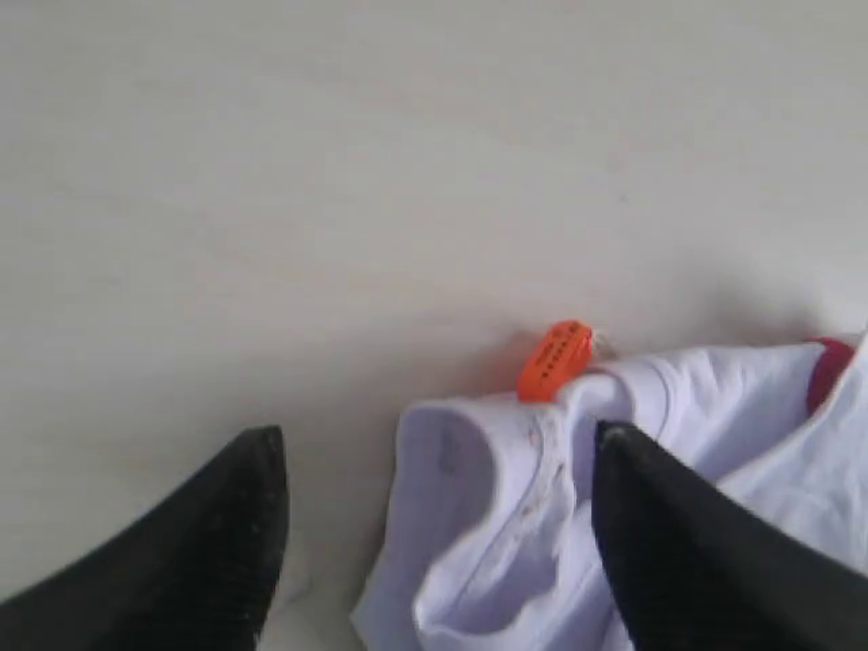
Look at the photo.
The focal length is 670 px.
### Which edge of the photo, right or left, is the logo @ 830,373 nearer to?
right

### If this photo were flipped left-to-right, would the logo @ 830,373 be to the right or left of the orange tag @ 555,361?
left

